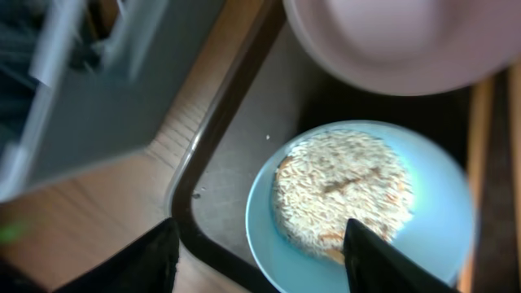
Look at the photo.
### Is the white bowl at (391, 41) left or right of the robot hand?
right

### The white bowl at (391, 41): still ahead of the fingertips after they advance 0.05 metres in the direction they face? True or false?
True

### In the camera on the hand, the white bowl at (391, 41) is how much up or down from the gripper center line (metres)? Leave out the unit. Use signs: + is up.
+0.062

